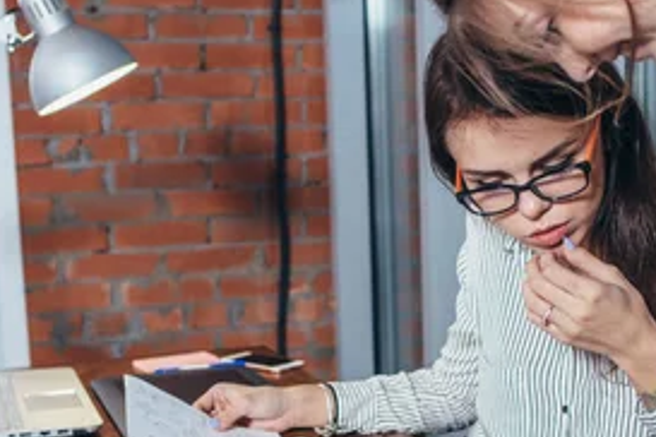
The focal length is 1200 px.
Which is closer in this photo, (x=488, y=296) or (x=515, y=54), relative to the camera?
(x=515, y=54)

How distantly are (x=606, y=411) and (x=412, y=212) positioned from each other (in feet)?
4.72

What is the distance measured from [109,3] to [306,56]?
0.47 meters

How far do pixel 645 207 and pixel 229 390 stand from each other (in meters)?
0.52

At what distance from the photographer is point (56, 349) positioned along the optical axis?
2672 mm

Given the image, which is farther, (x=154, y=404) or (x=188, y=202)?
(x=188, y=202)

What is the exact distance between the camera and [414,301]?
2714 mm

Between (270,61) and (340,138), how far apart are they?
237mm

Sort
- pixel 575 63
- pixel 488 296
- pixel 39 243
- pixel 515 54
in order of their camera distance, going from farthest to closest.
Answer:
1. pixel 39 243
2. pixel 488 296
3. pixel 515 54
4. pixel 575 63

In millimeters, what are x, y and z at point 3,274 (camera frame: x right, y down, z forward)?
(-712, 125, 2638)

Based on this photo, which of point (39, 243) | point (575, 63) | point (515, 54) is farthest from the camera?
point (39, 243)

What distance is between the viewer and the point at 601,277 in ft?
3.92

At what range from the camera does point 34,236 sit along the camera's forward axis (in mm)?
2641

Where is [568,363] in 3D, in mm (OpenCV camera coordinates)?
(272, 165, 1354)

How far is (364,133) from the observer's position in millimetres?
2816

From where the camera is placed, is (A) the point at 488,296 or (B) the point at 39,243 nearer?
(A) the point at 488,296

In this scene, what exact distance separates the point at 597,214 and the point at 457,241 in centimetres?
111

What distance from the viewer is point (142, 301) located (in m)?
2.73

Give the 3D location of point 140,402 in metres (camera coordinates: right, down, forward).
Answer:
(-0.19, 0.18, 1.19)

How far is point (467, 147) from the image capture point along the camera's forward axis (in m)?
1.28

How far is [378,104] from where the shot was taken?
9.22ft

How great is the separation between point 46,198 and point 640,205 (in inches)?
64.9

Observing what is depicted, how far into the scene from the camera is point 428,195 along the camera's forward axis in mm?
2448
